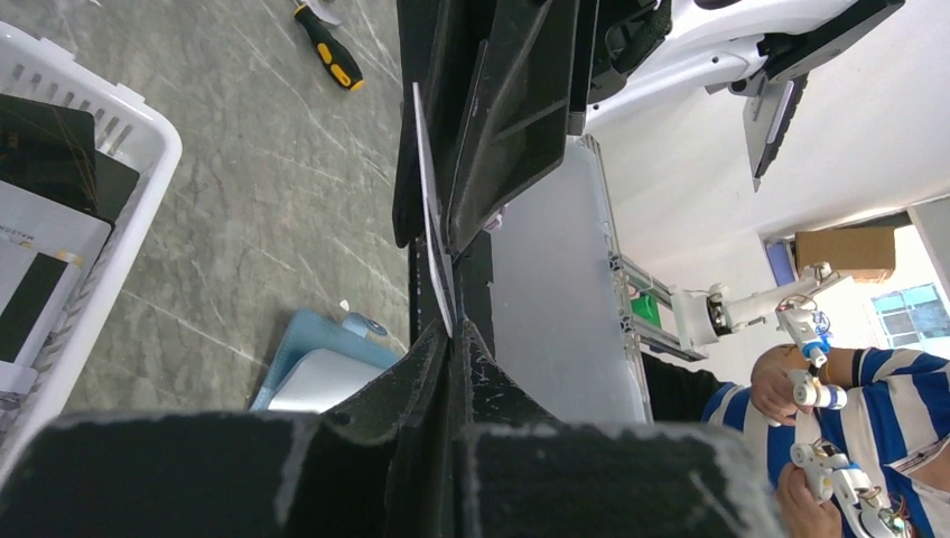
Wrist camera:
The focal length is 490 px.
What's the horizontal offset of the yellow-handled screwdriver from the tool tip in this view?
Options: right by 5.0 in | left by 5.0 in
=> left by 5.0 in
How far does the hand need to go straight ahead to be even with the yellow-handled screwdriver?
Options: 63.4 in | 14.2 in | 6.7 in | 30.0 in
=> 14.2 in
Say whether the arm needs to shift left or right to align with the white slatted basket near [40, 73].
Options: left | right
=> left
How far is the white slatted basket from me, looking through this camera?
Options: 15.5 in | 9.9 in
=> 9.9 in
